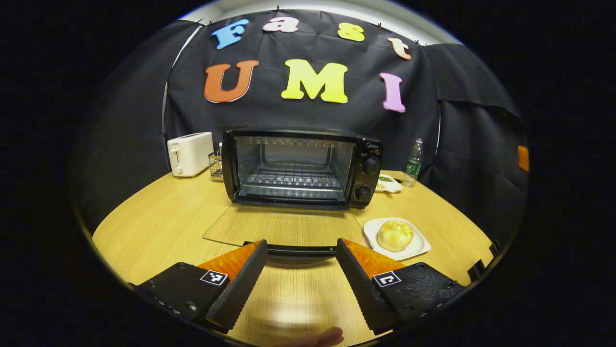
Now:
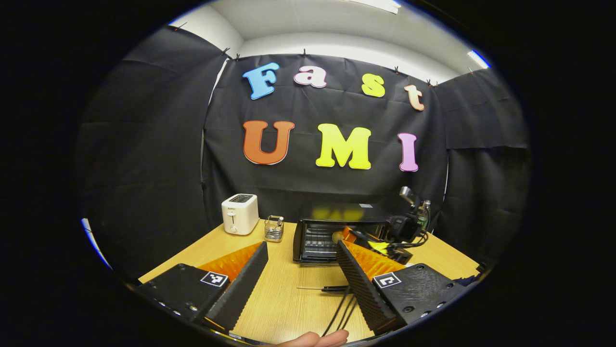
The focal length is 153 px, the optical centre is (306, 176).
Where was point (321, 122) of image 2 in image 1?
[289, 59]
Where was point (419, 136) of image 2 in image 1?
[405, 80]
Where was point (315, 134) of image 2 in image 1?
[281, 68]
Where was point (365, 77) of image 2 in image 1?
[342, 25]
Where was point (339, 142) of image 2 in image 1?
[309, 75]
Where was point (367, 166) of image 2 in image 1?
[343, 99]
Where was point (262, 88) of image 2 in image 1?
[228, 39]
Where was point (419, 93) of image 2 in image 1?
[405, 46]
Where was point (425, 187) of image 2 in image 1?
[415, 133]
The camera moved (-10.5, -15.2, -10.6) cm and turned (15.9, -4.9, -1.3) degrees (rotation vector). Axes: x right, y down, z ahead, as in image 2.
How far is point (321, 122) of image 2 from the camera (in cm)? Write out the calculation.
In image 1: (289, 59)
Lens distortion: too large to triangulate
Depth ≈ 82.5 cm
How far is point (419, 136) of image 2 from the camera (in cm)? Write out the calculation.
In image 1: (405, 80)
Lens distortion: too large to triangulate
Depth ≈ 80.9 cm
